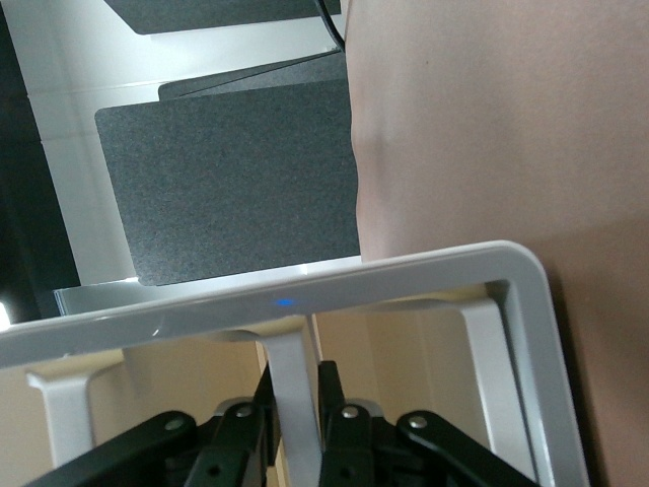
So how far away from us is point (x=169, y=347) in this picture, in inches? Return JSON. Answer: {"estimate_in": 6.1}
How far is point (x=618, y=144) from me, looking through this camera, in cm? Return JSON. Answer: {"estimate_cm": 10.0}
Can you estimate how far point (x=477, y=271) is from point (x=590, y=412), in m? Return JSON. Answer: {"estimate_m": 0.058}
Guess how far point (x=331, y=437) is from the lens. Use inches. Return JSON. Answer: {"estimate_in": 4.1}
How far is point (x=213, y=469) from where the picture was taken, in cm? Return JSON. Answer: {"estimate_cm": 8.6}
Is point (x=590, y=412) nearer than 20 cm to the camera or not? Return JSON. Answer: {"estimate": true}
